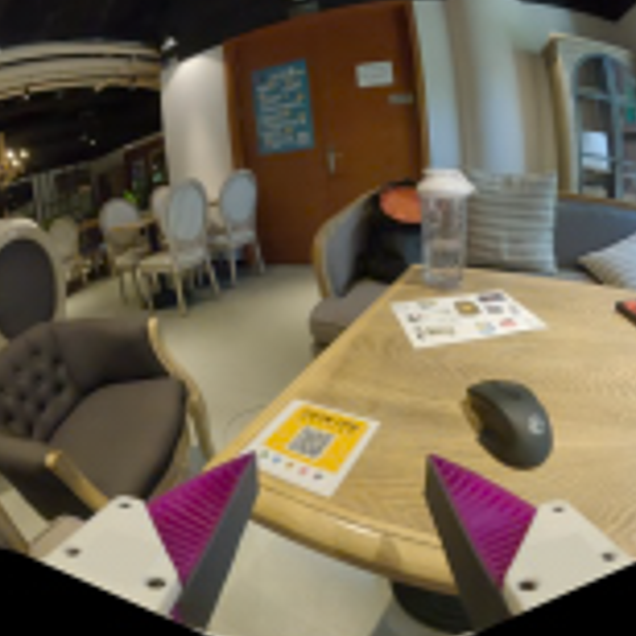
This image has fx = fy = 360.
Query: Do you see a grey armchair anywhere? True or false?
Result: true
Query: Distance of the surface at x=212, y=225 from camera < 7m? True or false?
Result: true
Query: At which pixel can you see the yellow QR card, and how far away, in m? It may not be in the frame, in which case answer "missing".
Result: x=315, y=452, 0.3m
